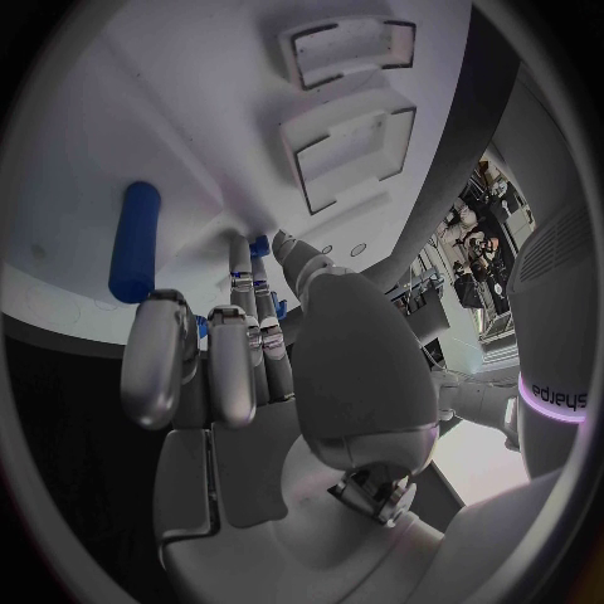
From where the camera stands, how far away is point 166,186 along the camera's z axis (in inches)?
2.16

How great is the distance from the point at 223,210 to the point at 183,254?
0.140 ft

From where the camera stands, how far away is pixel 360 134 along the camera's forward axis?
0.260 feet

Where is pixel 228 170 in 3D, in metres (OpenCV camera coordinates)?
(-0.036, -0.055, 0.075)

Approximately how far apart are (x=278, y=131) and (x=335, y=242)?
110mm

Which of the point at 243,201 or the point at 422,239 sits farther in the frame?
the point at 422,239

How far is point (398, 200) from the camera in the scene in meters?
0.150

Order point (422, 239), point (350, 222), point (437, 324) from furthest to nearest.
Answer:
point (437, 324) > point (422, 239) > point (350, 222)

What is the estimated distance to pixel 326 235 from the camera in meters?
0.148

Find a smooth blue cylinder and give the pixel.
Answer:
(135, 240)

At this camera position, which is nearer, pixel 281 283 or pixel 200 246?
pixel 200 246

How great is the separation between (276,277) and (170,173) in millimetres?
139

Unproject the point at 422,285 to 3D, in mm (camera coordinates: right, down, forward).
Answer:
(1160, -119, 1328)

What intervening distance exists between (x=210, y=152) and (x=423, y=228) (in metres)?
0.333

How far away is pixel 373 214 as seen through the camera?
14.5 centimetres

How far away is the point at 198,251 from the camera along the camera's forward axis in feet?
0.361

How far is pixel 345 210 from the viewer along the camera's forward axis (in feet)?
0.455

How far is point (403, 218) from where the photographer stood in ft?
0.607
